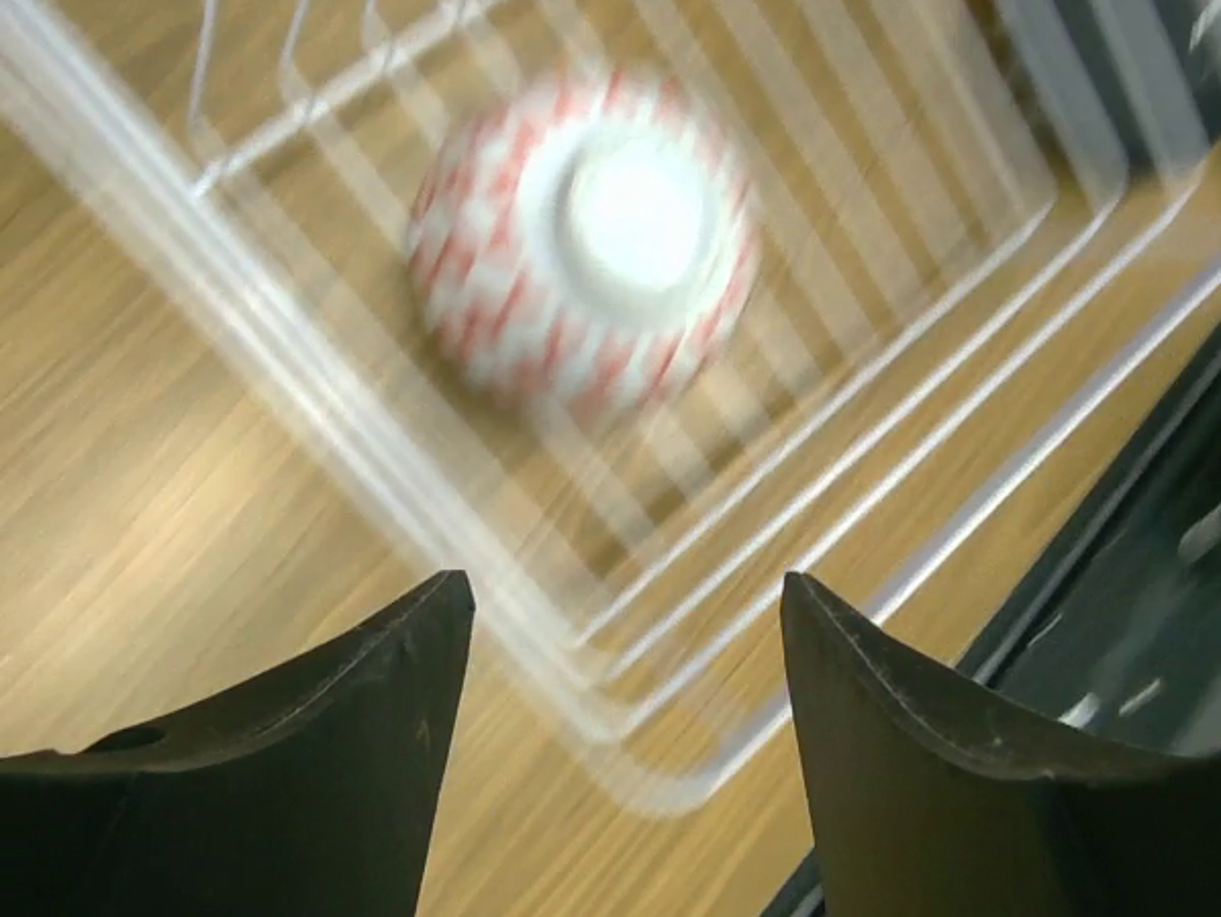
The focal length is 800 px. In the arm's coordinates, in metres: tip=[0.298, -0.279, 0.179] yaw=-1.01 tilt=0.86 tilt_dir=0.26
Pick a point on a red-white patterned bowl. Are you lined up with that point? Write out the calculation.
Red-white patterned bowl: pixel (582, 239)
Where the gripper would land, going straight down: (501, 511)
Error right in the picture ~ 0.012 m
Error up in the picture ~ 0.083 m
Picture right, in the arm's axes = (cos(yaw), sin(yaw)) = (cos(-1.01), sin(-1.01)) = (0.532, -0.847)
Picture up, in the arm's axes = (-sin(yaw), cos(yaw)) = (0.847, 0.532)
Move = error right * picture right + error up * picture up = 0.012 * (0.532, -0.847) + 0.083 * (0.847, 0.532) = (0.077, 0.034) m
Goal = tip + move = (0.298, -0.279) + (0.077, 0.034) = (0.375, -0.245) m
Length of the move = sqrt(0.077**2 + 0.034**2) = 0.084 m
Lined up (within 0.02 m)? 0.084 >= 0.02, so no
